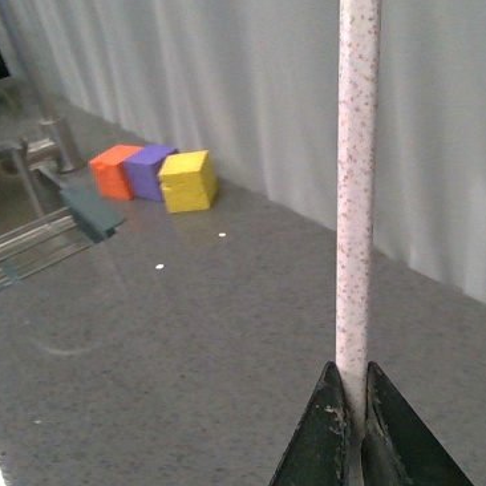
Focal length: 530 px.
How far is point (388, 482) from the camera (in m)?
0.072
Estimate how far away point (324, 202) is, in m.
0.628
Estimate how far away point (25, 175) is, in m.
0.941
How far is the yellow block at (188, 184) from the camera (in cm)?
75.5
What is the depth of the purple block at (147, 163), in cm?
79.5
